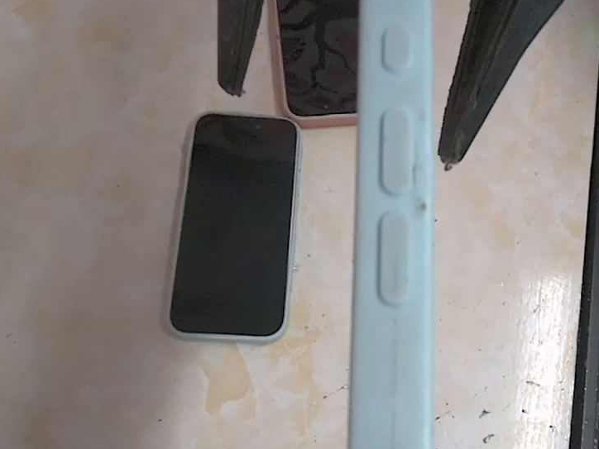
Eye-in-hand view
Question: Verify: the pale case near (234, 224) has smaller depth from the camera than the phone case near (391, 344).
Answer: No

Question: The pink case near (317, 34): more than 90cm from the lens or not?
Answer: No

Question: I'd like the distance from the camera to the surface at (5, 44).
Answer: About 45.4cm

